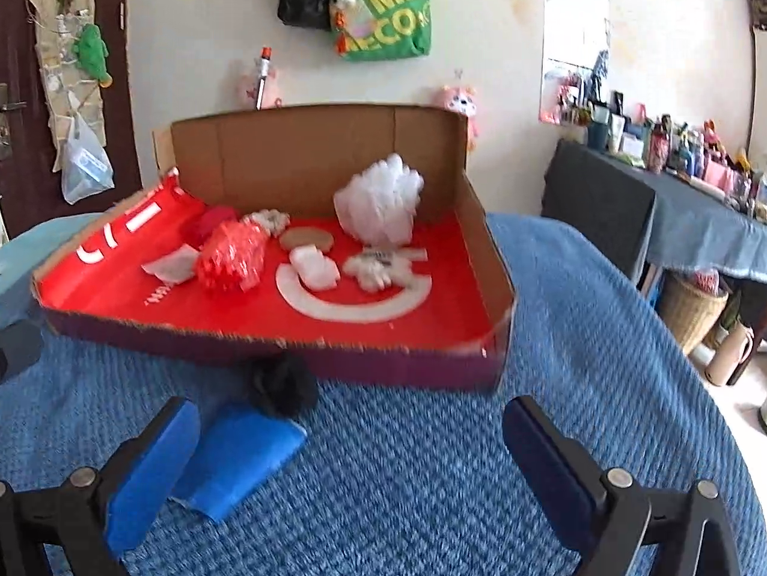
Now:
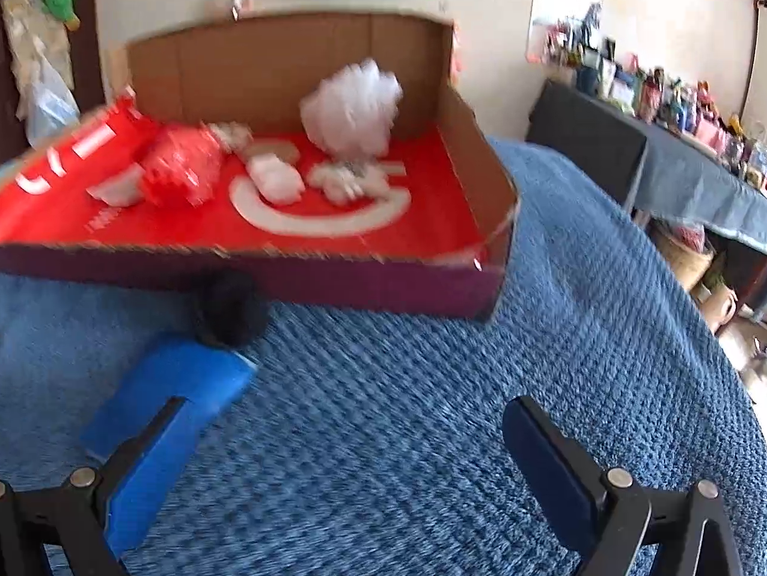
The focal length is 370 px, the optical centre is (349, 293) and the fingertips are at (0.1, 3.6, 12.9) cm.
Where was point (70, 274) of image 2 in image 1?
[134, 346]
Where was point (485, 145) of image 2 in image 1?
[492, 243]
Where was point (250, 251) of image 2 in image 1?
[303, 342]
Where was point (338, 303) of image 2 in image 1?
[372, 381]
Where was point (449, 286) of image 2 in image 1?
[462, 369]
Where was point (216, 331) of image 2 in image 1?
[274, 404]
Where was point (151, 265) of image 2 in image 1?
[216, 348]
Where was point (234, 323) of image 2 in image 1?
[290, 398]
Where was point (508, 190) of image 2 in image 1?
[508, 290]
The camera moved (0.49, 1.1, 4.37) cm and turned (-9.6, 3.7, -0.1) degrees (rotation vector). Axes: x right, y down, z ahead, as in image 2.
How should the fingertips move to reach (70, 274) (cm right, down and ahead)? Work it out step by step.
Same point in image 1: (134, 346)
Lens distortion: too large to triangulate
Depth ≈ 18.1 cm
Right of the camera ≈ -17.4 cm
Down from the camera ≈ -1.2 cm
From the fingertips = (right, down, depth) − fingertips = (-17.4, -1.2, 18.1) − (0.1, 3.6, 12.9) = (-17.5, -4.8, 5.2) cm
Is that point where the fingertips would close? no
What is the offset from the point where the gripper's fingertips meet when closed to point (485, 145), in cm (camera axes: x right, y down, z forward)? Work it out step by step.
Same point in image 1: (492, 243)
Lens distortion: too large to triangulate
Depth ≈ 17.1 cm
Right of the camera ≈ 7.0 cm
Down from the camera ≈ -7.7 cm
From the fingertips = (right, down, depth) − fingertips = (7.0, -7.7, 17.1) − (0.1, 3.6, 12.9) = (6.9, -11.3, 4.2) cm
Is that point where the fingertips would close? no
